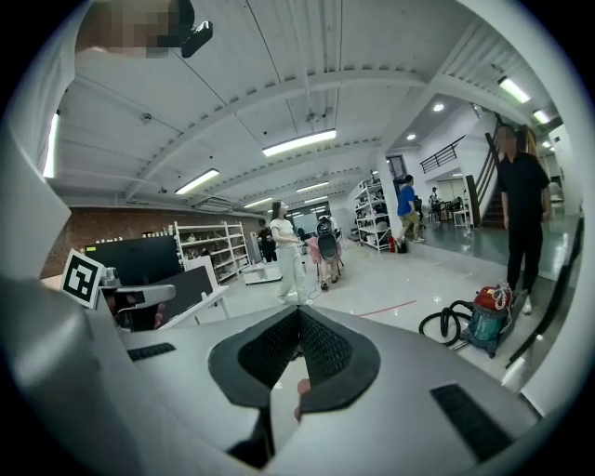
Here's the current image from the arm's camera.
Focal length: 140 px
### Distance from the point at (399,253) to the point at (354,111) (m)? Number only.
3.34

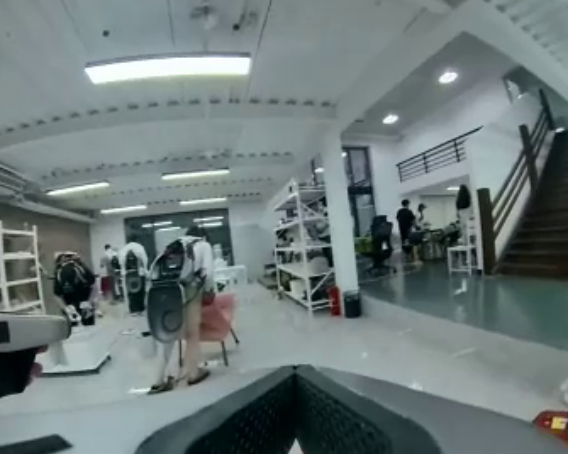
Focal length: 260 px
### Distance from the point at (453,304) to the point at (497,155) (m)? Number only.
2.95

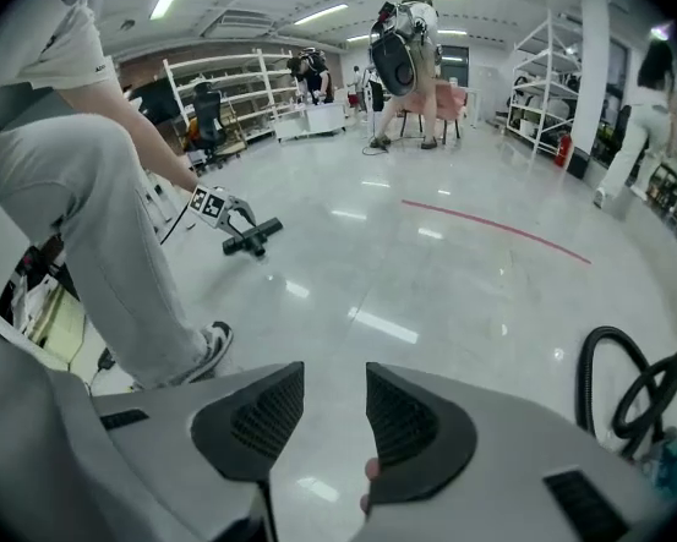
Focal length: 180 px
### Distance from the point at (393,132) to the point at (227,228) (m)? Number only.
2.45

